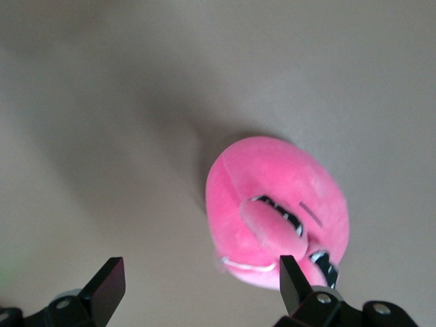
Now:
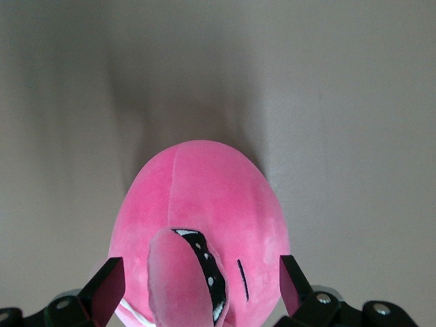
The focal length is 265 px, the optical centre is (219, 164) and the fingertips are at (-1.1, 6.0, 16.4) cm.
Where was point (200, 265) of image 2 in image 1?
[274, 209]
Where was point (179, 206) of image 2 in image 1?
[243, 188]
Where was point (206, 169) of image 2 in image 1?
[248, 158]
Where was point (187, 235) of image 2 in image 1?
[258, 199]
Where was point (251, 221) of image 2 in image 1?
[294, 174]
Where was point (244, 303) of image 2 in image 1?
[319, 229]
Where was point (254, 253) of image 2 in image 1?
[308, 194]
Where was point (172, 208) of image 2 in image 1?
[240, 192]
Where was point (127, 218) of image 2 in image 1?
[216, 215]
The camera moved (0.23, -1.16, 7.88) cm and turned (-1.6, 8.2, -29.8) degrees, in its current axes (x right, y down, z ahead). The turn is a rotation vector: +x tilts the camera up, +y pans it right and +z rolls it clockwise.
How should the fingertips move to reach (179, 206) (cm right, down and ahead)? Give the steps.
Match in image 1: (243, 188)
Lens distortion: small
Without the rotation = (243, 188) rotated by (1.6, -8.2, 29.8) degrees = (193, 180)
Shift in y = 180 - 206 = -26 px
Pixels from centre = 180 - 164 = 16 px
Depth = (focal length * move down - pixels from centre * move ahead) / shift = (265 * (-1.16) - 16 * 7.88) / (-26) = (-307.4 - 126.08) / (-26) = -433.48 / (-26) = 16.7 cm
Right of the camera = (x - centre x) * depth / focal length = (179 - 219) * 16.7 / 265 = -2.5 cm
Down from the camera = (y - centre y) * depth / focal length = (206 - 164) * 16.7 / 265 = 2.6 cm
From the fingertips = (right, down, depth) - fingertips = (-2.5, 2.6, 16.7) - (-1.1, 6.0, 16.4) = (-1.4, -3.4, 0.3) cm
Between the fingers? no
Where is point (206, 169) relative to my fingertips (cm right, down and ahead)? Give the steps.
Match in image 1: (248, 158)
Lens distortion: small
Without the rotation = (248, 158) rotated by (1.6, -8.2, 29.8) degrees = (213, 156)
Shift in y = 156 - 169 = -13 px
Pixels from centre = 156 - 164 = -8 px
Depth = (focal length * move down - pixels from centre * move ahead) / shift = (265 * (-1.16) - (-8) * 7.88) / (-13) = (-307.4 - (-63.04)) / (-13) = -244.36 / (-13) = 18.8 cm
Right of the camera = (x - centre x) * depth / focal length = (206 - 219) * 18.8 / 265 = -0.9 cm
Down from the camera = (y - centre y) * depth / focal length = (169 - 164) * 18.8 / 265 = 0.4 cm
From the fingertips = (right, down, depth) - fingertips = (-0.9, 0.4, 18.8) - (-1.1, 6.0, 16.4) = (0.2, -5.6, 2.4) cm
Between the fingers? no
